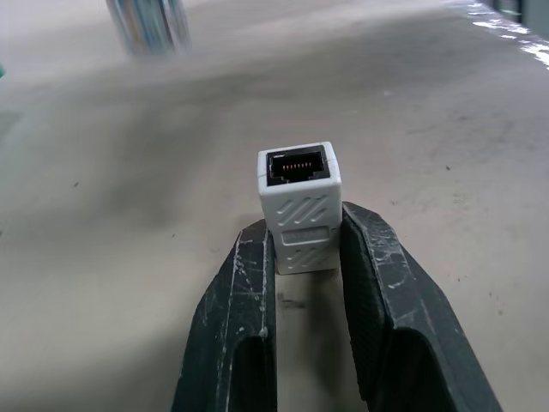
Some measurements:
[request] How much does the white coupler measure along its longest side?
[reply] Roughly 1.4 inches
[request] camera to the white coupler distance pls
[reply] Roughly 3.3 inches
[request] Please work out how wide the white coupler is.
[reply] Roughly 0.8 inches
